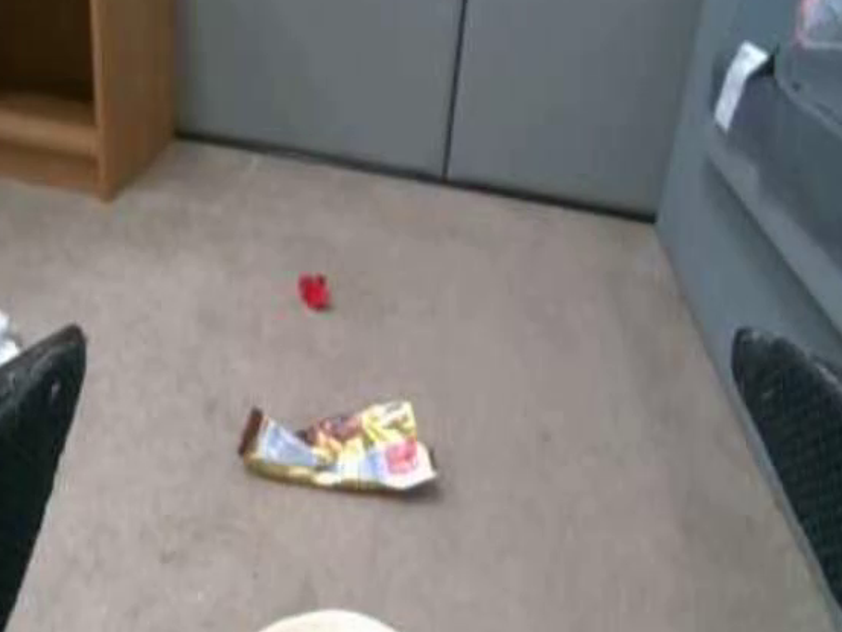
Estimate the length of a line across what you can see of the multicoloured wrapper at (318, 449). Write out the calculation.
Actual size ~ 18.8 cm
Edge pixels: (239, 454), (425, 444)
Size in pixels = sqrt((425 - 239)**2 + (454 - 444)**2) = 186 px
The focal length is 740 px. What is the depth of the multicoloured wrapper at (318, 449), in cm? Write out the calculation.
Distance from the camera = focal length * actual size / size in pixels = 740 * 18.8 / 186 = 74.8 cm
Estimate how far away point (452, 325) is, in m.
1.003
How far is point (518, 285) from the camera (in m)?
1.115
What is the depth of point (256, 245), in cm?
112.8
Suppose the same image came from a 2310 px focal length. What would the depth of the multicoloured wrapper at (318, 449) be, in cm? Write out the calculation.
Distance from the camera = focal length * actual size / size in pixels = 2310 * 18.8 / 186 = 233.5 cm
